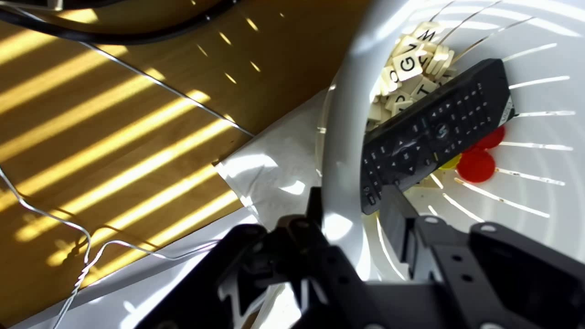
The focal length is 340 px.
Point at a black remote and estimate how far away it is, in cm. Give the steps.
Pixel: (434, 128)
Opposite edges: (411, 105), (448, 160)
Span in the image = √((448 − 411)² + (160 − 105)²) = 66 px
True span ≈ 5.4 cm
Depth = focal length × true span ÷ span in the image = 340 × 5.4 ÷ 66 = 27.8 cm
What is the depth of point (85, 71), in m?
0.235
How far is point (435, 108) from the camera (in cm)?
25.0
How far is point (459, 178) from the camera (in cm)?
30.7
